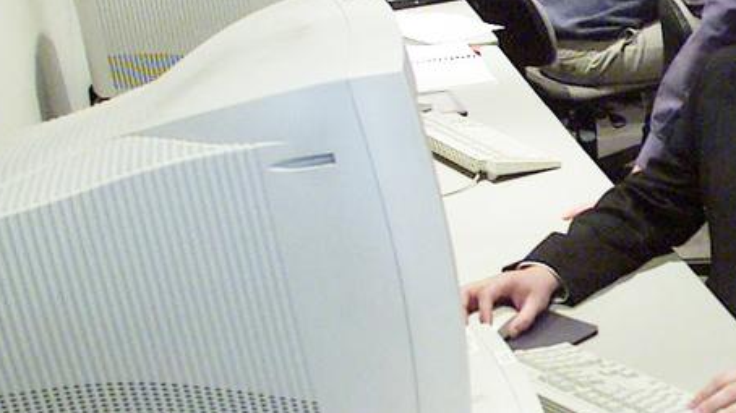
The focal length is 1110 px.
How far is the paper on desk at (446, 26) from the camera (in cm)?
298.4
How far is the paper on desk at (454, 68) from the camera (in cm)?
264.3
